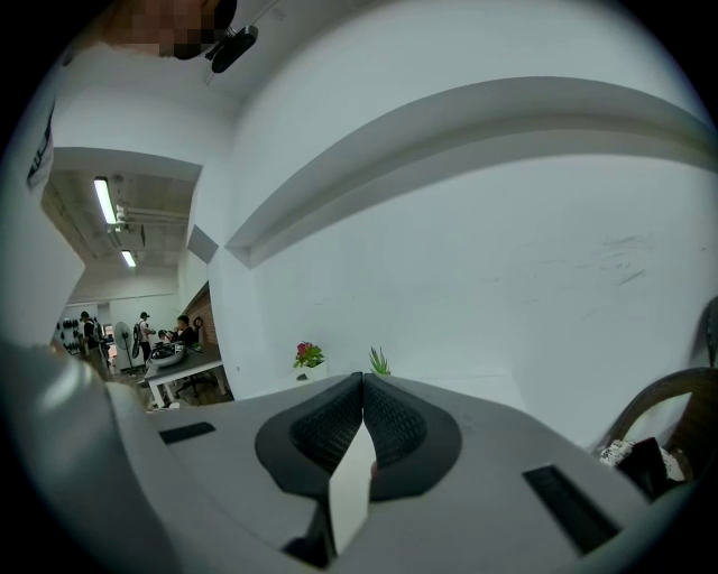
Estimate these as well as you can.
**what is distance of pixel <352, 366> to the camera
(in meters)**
Pixel <352, 366> sits about 0.617 m away.

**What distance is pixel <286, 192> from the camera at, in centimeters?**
That's 57.7 cm.

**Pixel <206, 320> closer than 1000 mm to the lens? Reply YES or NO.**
NO

